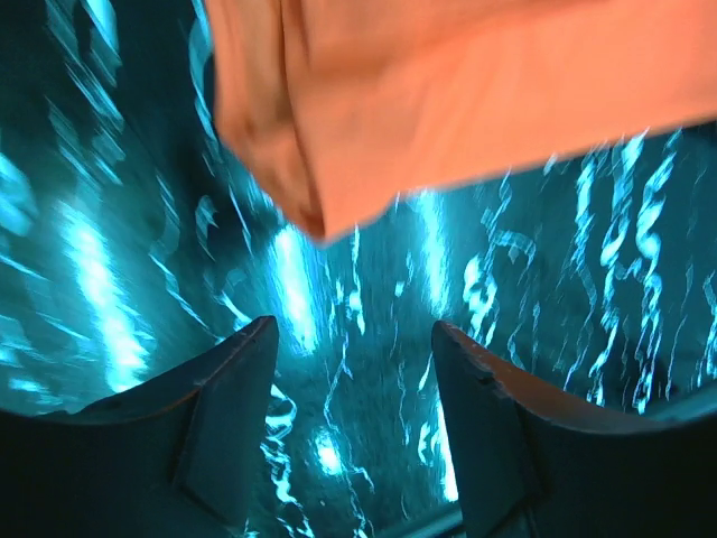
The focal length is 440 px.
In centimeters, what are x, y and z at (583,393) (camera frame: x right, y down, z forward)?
(19.7, 10.7, 38.4)

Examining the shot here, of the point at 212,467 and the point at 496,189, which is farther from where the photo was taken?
the point at 496,189

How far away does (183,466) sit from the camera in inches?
2.89

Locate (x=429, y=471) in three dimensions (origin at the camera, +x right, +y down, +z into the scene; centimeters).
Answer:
(5.4, 15.4, 33.8)

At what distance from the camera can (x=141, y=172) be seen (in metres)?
0.21

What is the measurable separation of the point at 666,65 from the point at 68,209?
0.39 meters

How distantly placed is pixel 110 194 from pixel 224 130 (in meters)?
0.06

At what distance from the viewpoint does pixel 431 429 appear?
12.85 inches

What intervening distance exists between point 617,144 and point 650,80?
0.151ft

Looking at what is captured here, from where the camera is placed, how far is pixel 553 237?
31.9 centimetres

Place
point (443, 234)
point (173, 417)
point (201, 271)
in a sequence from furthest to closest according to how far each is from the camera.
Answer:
point (443, 234) > point (201, 271) > point (173, 417)

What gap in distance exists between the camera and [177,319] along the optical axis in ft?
0.77

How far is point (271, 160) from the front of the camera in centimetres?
21.3

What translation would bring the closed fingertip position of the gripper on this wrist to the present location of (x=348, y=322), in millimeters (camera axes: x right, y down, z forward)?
(-5, 11, 125)

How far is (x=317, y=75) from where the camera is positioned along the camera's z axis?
8.15 inches

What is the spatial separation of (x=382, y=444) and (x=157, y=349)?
0.17 metres

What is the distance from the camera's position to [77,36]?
0.608ft

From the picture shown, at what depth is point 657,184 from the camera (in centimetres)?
34.6

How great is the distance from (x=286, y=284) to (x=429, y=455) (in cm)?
18.3

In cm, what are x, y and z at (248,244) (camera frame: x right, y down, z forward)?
(-6.1, -1.5, 23.7)

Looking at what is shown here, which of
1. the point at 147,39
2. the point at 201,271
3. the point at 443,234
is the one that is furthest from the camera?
the point at 443,234

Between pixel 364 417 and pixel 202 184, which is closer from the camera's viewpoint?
pixel 202 184

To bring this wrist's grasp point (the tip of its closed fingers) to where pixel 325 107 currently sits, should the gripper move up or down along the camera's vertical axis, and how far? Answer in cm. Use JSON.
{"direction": "up", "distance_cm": 9.9}

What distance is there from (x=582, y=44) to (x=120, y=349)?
322 millimetres

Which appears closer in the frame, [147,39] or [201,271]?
[147,39]

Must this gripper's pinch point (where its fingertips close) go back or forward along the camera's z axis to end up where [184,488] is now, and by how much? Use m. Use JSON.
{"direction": "back", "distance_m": 0.075}

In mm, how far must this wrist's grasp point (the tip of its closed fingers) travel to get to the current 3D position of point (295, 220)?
100
